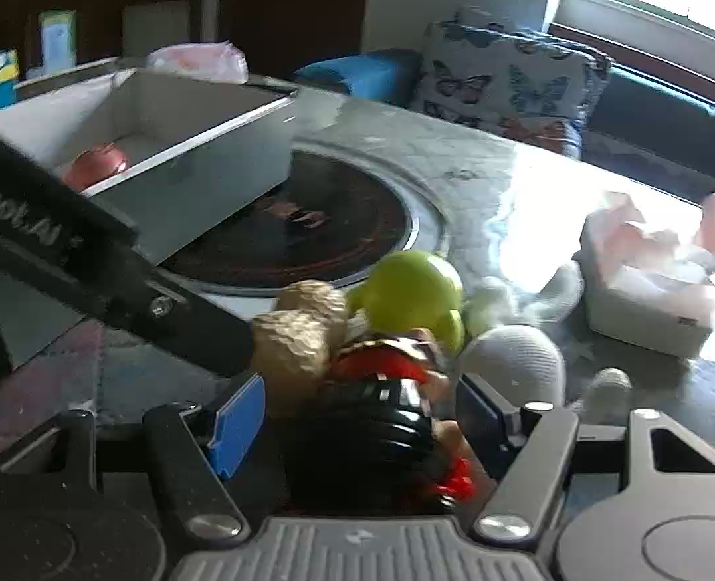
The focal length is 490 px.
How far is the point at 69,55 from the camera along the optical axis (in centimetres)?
297.1

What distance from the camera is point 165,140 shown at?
1.454 feet

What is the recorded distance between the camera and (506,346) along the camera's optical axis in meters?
0.194

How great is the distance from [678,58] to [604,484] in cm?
256.8

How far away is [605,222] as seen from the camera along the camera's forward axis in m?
0.316

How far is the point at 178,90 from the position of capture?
1.355ft

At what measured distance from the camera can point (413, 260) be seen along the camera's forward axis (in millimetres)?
242

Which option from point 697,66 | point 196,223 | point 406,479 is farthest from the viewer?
point 697,66

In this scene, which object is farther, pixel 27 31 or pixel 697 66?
pixel 27 31

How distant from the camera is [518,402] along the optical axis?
178 millimetres

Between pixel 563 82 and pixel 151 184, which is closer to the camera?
pixel 151 184

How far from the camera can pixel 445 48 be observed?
1594 mm

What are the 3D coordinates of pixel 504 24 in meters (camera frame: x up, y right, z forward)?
(0.989, 0.553, 1.594)

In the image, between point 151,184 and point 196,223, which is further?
point 196,223

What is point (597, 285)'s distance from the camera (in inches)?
11.14

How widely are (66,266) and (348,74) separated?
1.430m

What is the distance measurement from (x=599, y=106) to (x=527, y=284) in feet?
5.396

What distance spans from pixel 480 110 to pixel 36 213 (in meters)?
1.664

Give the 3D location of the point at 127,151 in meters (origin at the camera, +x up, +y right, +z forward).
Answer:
(0.129, -0.218, 0.417)

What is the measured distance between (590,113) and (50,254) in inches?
73.88

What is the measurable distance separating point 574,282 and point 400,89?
1535 millimetres

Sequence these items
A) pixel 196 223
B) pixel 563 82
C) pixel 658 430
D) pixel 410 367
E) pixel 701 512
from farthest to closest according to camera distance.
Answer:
pixel 563 82 > pixel 196 223 > pixel 410 367 > pixel 658 430 > pixel 701 512

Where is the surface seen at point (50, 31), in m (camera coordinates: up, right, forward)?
(1.923, -2.350, 2.826)
